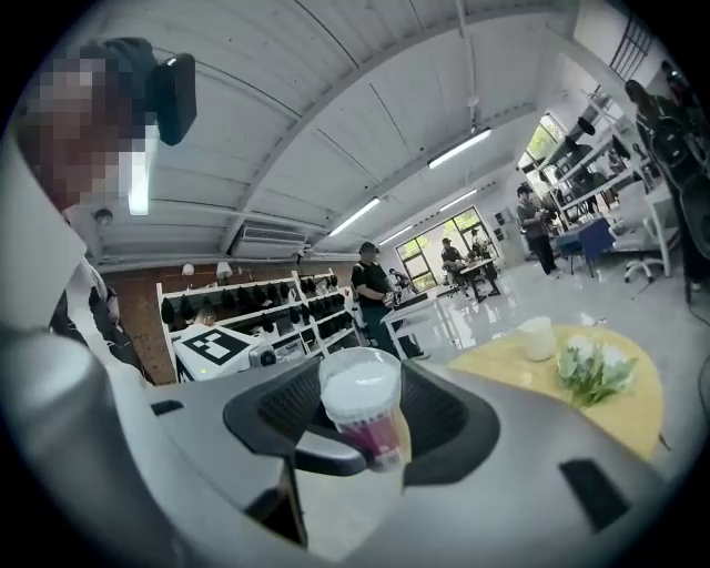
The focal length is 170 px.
The distance of the surface at (298,224) from the surface at (404,134) is about 2.24 m.
Between the surface at (404,134) and the surface at (298,224), the nearer to the camera turns out to be the surface at (404,134).
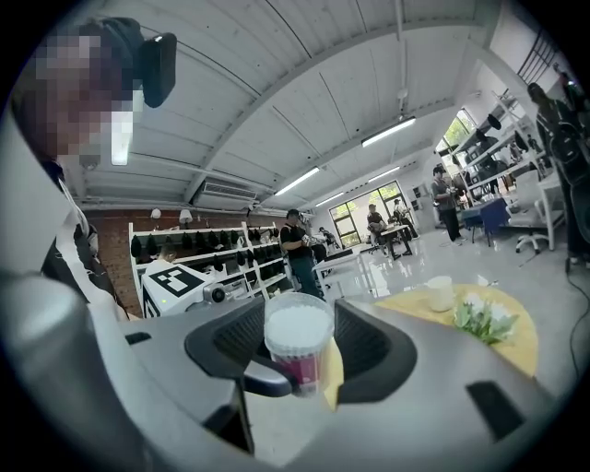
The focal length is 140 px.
The distance of the surface at (321,131) from the surface at (249,176) is about 1.72 m.
Between the surface at (321,131) and the surface at (249,176), the nearer to the camera turns out to be the surface at (321,131).
